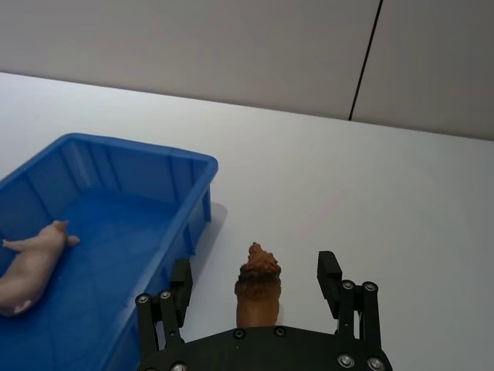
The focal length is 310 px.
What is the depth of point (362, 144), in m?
0.450
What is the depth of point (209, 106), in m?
0.529
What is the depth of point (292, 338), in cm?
10.9
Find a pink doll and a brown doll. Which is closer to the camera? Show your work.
Pink doll: pixel (30, 263), depth ≈ 25.7 cm
Brown doll: pixel (259, 289), depth ≈ 21.1 cm
Comparison: 21.1 < 25.7
Closer: brown doll
